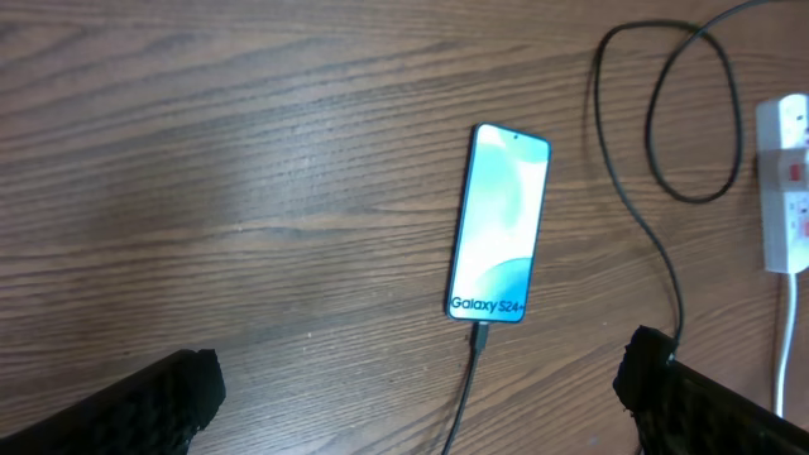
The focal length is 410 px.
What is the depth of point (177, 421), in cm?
7.9
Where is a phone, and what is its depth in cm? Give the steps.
Location: (510, 156)
Edges: (483, 319), (514, 131)
Span in the image = √((514 − 483)² + (319 − 131)²) = 191 px
Actual span ≈ 15.5 cm
Distance from the camera = focal length × actual span ÷ span in the image = 410 × 15.5 ÷ 191 = 33.3 cm
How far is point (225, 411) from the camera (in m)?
0.270
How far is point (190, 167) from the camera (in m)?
0.252
